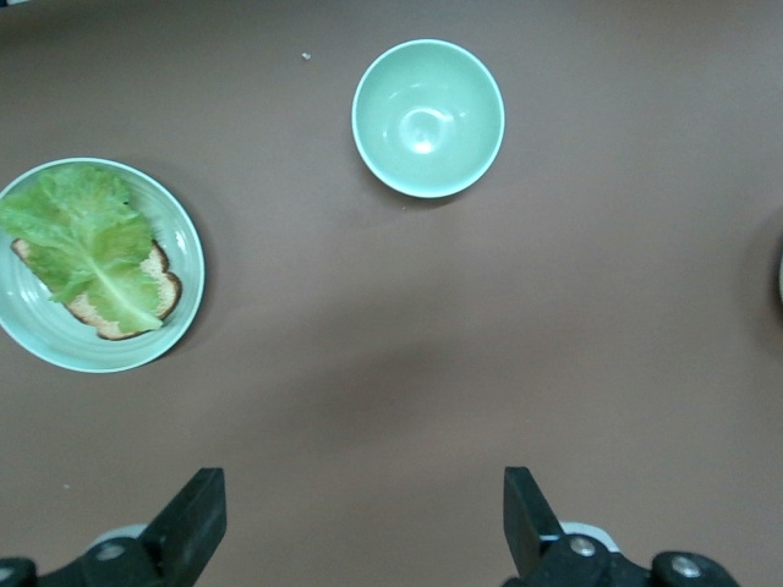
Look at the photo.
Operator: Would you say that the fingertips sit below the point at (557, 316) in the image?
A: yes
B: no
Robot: A
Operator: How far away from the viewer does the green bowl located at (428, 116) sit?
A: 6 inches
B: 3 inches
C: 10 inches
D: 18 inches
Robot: D
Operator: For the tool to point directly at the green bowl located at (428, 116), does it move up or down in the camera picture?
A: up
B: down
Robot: A
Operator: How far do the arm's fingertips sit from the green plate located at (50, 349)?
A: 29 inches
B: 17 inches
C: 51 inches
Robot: B
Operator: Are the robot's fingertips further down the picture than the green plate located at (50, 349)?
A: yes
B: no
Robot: A
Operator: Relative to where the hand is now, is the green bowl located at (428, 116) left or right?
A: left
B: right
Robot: B
